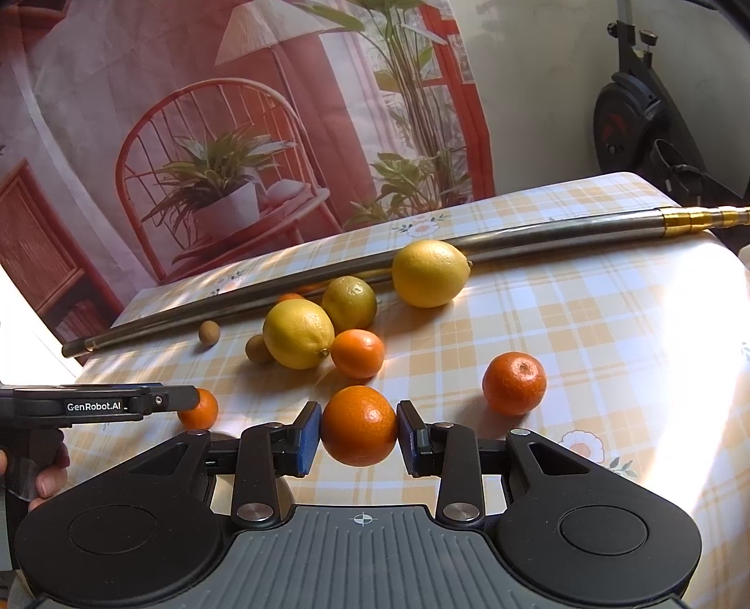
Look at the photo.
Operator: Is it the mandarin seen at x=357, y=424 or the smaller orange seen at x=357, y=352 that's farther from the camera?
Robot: The smaller orange.
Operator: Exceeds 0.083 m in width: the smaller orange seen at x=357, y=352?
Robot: No.
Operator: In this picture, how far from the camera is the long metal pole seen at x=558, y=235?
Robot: Around 27.2 cm.
